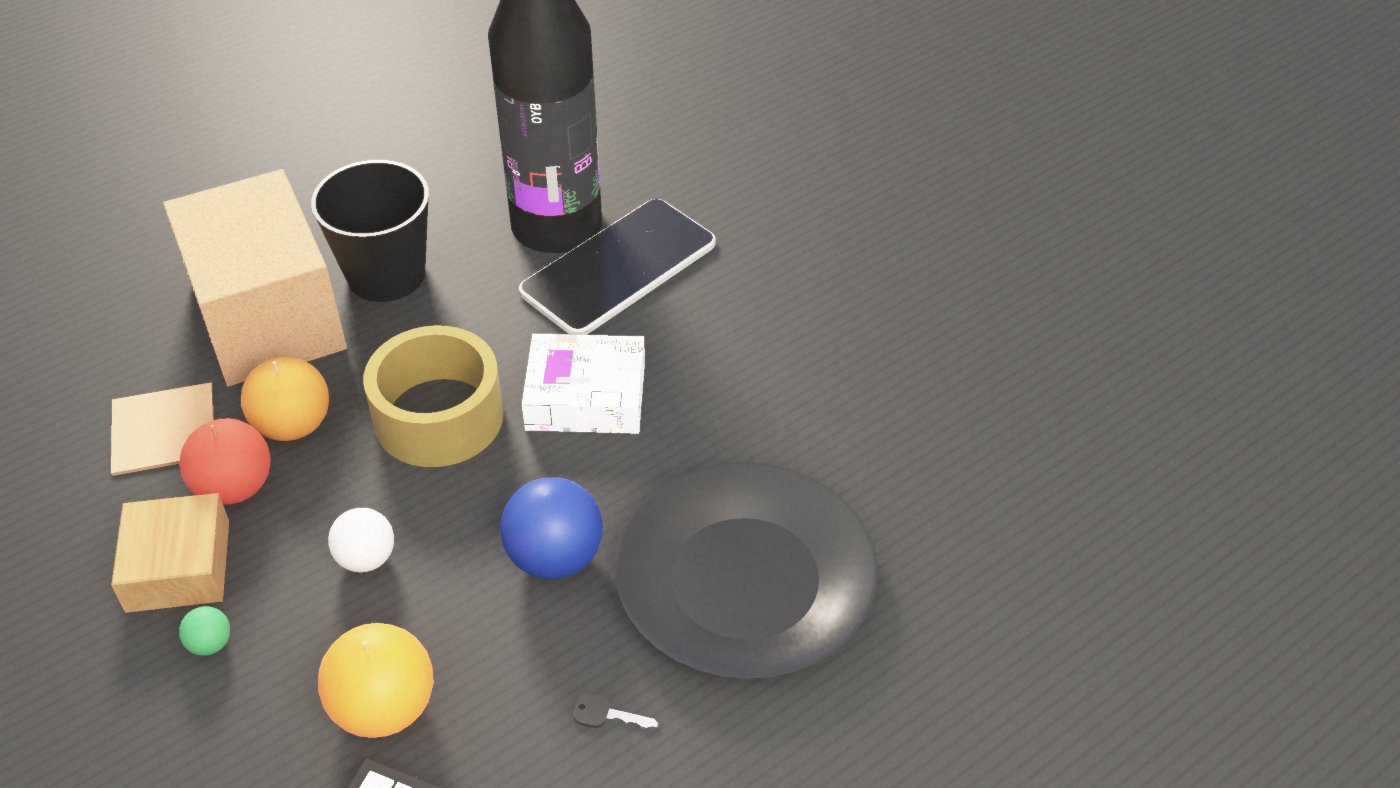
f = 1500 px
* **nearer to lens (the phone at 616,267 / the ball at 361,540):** the ball
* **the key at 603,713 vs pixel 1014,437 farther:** pixel 1014,437
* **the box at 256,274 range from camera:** 107 cm
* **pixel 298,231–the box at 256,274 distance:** 5 cm
